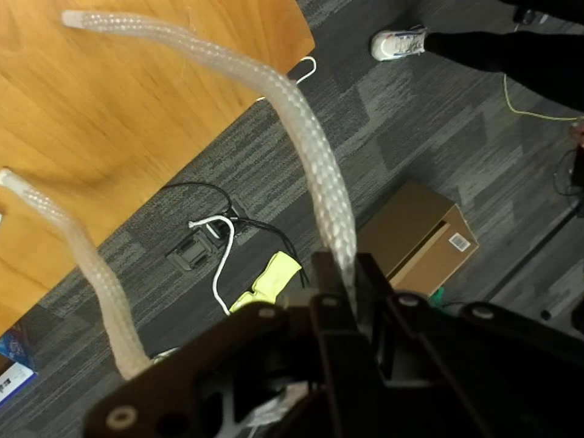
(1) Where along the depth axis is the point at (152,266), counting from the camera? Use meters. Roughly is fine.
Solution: It's 1.50 meters away.
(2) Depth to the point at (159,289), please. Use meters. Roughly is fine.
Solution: Its depth is about 1.56 meters.
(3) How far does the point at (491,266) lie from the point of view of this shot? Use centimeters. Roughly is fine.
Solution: Approximately 280 centimeters.
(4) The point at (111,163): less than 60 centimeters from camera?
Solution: yes
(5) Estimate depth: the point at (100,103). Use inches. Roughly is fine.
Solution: Looks like 14 inches.
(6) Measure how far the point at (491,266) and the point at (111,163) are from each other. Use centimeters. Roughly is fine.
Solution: Somewhere around 280 centimeters.
